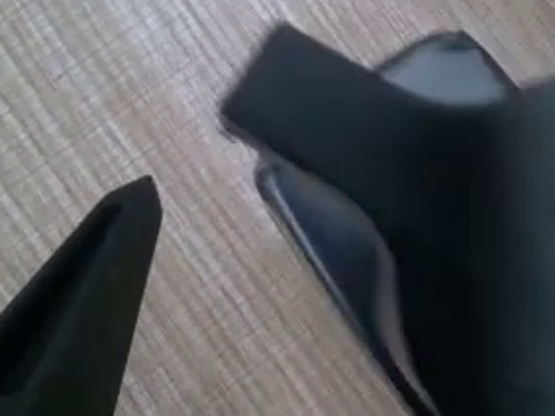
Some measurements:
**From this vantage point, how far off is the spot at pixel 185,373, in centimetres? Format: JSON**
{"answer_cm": 17.6}

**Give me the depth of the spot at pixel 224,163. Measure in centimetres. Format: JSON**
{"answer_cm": 18.3}

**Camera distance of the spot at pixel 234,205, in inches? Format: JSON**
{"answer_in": 7.1}

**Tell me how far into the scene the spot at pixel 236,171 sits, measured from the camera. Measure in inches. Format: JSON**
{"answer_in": 7.2}

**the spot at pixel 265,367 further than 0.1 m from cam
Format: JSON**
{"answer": true}

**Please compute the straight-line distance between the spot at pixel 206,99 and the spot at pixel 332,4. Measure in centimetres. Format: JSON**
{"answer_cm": 4.6}

